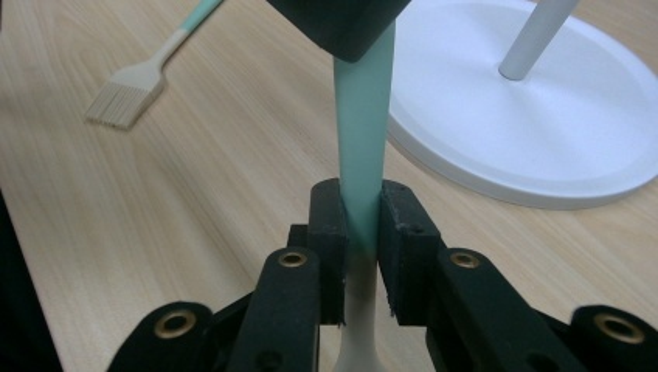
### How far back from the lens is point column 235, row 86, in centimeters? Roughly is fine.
Depth: 23 cm.

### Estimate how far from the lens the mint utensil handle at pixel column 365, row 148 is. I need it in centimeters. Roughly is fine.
About 8 cm from the camera.

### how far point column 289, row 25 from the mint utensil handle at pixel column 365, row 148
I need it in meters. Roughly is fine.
I'd say 0.23 m.

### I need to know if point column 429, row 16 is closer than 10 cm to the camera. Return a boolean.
false

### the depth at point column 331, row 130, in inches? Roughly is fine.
Somewhere near 8 in.

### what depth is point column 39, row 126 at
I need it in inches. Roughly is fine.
Estimated at 8 in.

